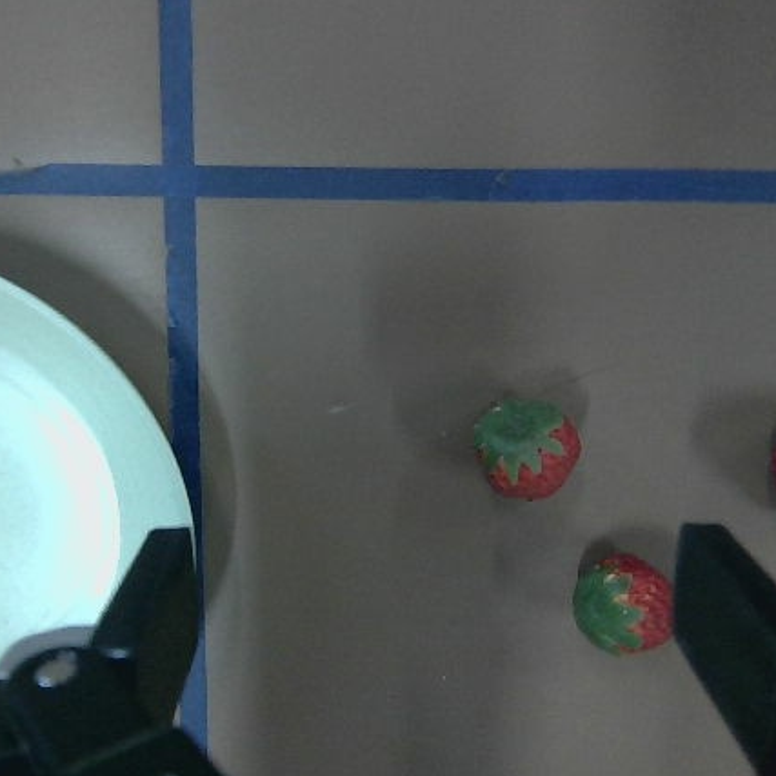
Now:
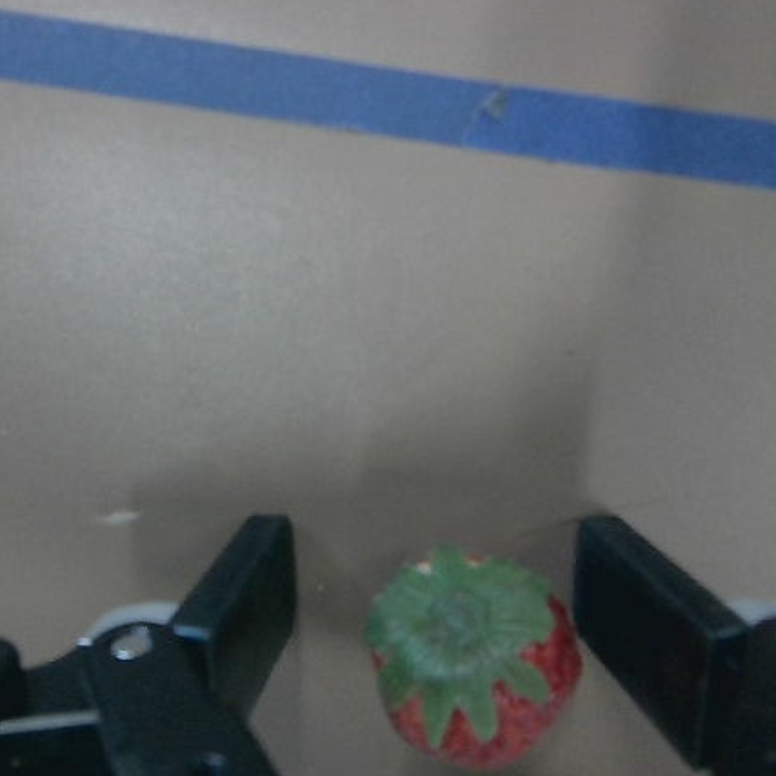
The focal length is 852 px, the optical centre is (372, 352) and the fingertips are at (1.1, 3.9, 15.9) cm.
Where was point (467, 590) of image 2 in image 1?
[520, 413]
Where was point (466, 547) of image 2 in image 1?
[517, 400]
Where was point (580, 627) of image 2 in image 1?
[580, 428]
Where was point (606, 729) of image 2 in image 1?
[602, 494]
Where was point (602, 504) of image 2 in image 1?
[583, 371]
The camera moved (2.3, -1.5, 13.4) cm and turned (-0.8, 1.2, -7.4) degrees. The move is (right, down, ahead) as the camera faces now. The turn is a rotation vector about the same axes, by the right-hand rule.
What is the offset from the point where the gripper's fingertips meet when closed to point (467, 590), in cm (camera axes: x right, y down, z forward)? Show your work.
Same point in image 1: (520, 413)
Lens distortion: small
Corrected for the turn = (520, 413) rotated by (0.8, -1.2, 7.4) degrees = (493, 418)
Parallax in y = 418 - 590 = -172 px
Pixels from centre = 418 - 352 = 66 px
Depth = (focal length * move down - pixels from centre * move ahead) / parallax = (852 * (-1.5) - 66 * 13.4) / (-172) = (-1278 - 884.4) / (-172) = -2162.4 / (-172) = 12.6 cm
Right of the camera = (x - centre x) * depth / focal length = (467 - 372) * 12.6 / 852 = 1.4 cm
Down from the camera = (y - centre y) * depth / focal length = (590 - 352) * 12.6 / 852 = 3.5 cm
From the fingertips = (right, down, depth) - fingertips = (1.4, 3.5, 12.6) - (1.1, 3.9, 15.9) = (0.3, -0.4, -3.3) cm
Is that point where the fingertips would close? maybe
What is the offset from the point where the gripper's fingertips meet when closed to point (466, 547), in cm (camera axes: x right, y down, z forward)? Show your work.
Same point in image 1: (517, 400)
Lens distortion: small
Corrected for the turn = (517, 400) rotated by (0.8, -1.2, 7.4) degrees = (492, 405)
Parallax in y = 405 - 547 = -142 px
Pixels from centre = 405 - 352 = 53 px
Depth = (focal length * move down - pixels from centre * move ahead) / parallax = (852 * (-1.5) - 53 * 13.4) / (-142) = (-1278 - 710.2) / (-142) = -1988.2 / (-142) = 14.0 cm
Right of the camera = (x - centre x) * depth / focal length = (466 - 372) * 14.0 / 852 = 1.5 cm
Down from the camera = (y - centre y) * depth / focal length = (547 - 352) * 14.0 / 852 = 3.2 cm
From the fingertips = (right, down, depth) - fingertips = (1.5, 3.2, 14.0) - (1.1, 3.9, 15.9) = (0.4, -0.7, -1.9) cm
Is that point where the fingertips would close? maybe
